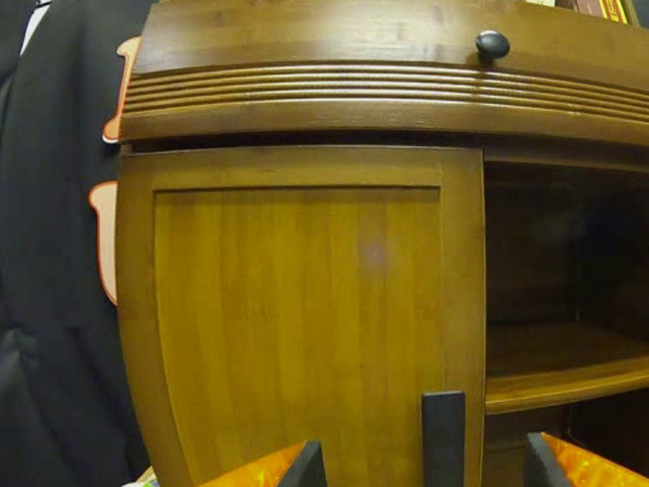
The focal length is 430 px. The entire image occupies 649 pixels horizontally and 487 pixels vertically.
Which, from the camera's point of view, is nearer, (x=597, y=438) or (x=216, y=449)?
(x=216, y=449)

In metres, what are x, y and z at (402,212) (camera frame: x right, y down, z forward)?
(0.054, -0.025, 0.292)

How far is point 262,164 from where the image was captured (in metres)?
0.296

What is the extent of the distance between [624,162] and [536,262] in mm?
352

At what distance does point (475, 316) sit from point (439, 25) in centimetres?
26.0

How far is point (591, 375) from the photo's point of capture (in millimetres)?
315

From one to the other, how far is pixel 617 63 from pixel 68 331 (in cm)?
108.6

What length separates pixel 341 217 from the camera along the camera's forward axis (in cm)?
29.4

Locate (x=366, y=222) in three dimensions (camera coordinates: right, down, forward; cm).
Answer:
(2.9, -1.6, 29.4)

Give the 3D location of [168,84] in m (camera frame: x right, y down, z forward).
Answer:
(-0.129, -0.138, 0.299)

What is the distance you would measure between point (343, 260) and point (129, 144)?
0.647 ft

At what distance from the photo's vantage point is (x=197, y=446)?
0.965ft

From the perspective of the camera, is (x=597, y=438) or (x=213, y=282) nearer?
(x=213, y=282)

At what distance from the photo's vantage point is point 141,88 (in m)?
0.300

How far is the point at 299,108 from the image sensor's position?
0.291 m

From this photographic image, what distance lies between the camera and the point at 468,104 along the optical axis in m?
0.286

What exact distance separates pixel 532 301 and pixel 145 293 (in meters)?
0.570

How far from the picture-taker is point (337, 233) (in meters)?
0.294

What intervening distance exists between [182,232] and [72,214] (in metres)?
0.723

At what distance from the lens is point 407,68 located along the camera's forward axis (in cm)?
29.0

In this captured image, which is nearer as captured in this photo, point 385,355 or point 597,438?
point 385,355
